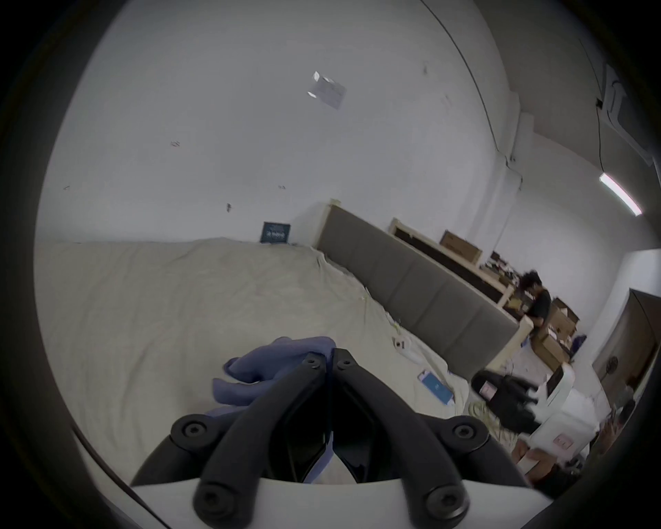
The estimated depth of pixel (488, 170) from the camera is 264.2 centimetres.
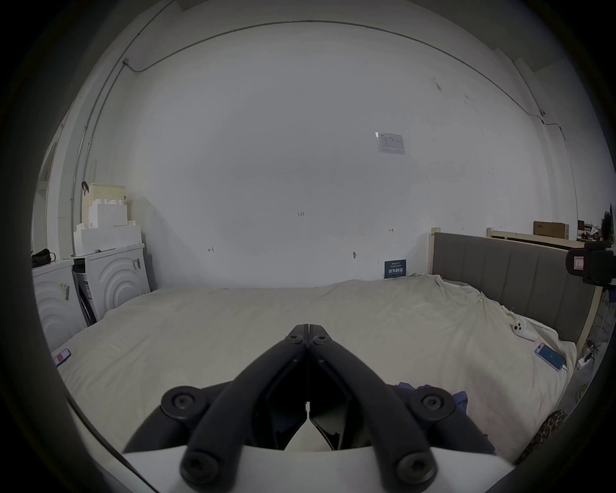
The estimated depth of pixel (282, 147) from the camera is 108.0 centimetres.
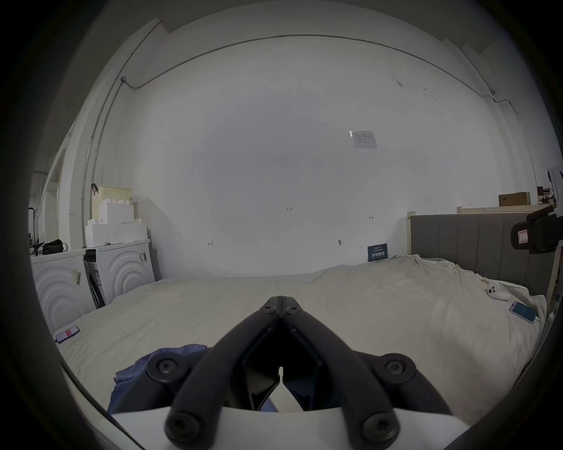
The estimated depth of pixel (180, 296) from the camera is 78.2 centimetres.
